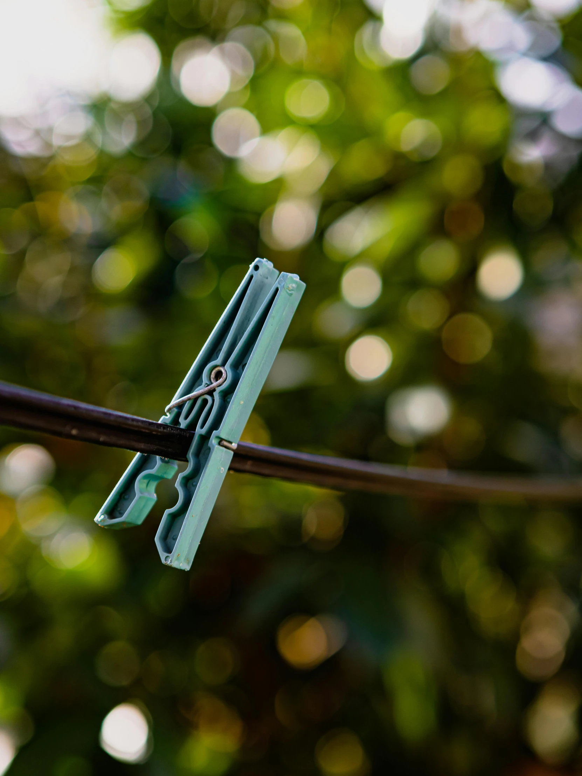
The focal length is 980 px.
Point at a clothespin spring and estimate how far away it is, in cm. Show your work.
Pixel: (215, 383)
Endpoints: (165, 412), (226, 372)
Apparent span = √((226 - 165)² + (412 - 372)²) = 73 px
Real span ≈ 1.7 cm
Distance from the camera = focal length · real span / apparent span = 980 · 1.7 / 73 = 22.8 cm
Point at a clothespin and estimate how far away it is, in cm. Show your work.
Pixel: (211, 414)
Endpoints: (157, 549), (281, 272)
Apparent span = √((281 - 157)² + (549 - 272)²) = 303 px
Real span ≈ 7.2 cm
Distance from the camera = focal length · real span / apparent span = 980 · 7.2 / 303 = 23.3 cm
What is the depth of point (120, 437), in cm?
21.7
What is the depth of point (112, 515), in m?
0.24
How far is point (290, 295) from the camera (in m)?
0.23
